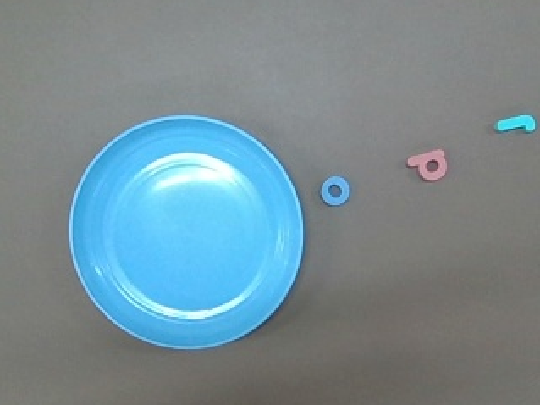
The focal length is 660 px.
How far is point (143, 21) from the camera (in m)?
0.56
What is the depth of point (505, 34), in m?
0.56
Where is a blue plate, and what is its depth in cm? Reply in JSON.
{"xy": [185, 216], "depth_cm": 57.1}
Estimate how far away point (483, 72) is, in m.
0.56
